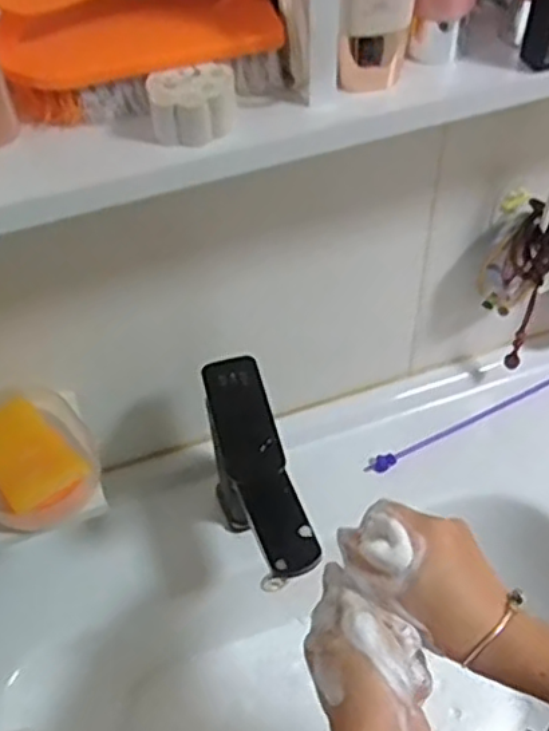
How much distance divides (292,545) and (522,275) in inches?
11.64

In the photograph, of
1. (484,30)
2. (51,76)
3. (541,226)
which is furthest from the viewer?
(541,226)

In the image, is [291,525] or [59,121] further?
[291,525]

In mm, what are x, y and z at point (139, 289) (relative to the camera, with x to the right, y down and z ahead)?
(-113, -62, 671)

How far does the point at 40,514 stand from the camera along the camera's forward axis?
533 millimetres

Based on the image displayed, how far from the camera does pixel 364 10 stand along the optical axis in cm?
38.9

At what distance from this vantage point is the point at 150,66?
39.8cm

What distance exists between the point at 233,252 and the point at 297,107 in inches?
11.18

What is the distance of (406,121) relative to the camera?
1.385 feet

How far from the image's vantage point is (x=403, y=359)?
76.5 cm

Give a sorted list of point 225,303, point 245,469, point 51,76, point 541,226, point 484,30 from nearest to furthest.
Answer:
point 51,76
point 484,30
point 245,469
point 541,226
point 225,303

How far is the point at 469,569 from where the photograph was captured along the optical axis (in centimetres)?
42.8

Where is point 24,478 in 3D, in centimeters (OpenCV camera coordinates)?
(-17.3, 7.9, 54.1)

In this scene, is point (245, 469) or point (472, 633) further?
point (245, 469)

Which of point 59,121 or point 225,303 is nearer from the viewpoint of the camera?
point 59,121

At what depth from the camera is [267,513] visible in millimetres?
559

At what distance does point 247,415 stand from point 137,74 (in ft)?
0.807

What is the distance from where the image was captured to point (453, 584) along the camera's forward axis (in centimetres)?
41.9

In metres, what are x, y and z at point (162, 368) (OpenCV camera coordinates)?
(-0.098, 0.004, 0.691)

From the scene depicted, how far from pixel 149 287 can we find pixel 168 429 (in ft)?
0.411

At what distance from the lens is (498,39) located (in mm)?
459

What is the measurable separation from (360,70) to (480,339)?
0.391m

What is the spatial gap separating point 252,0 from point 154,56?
6.1 cm
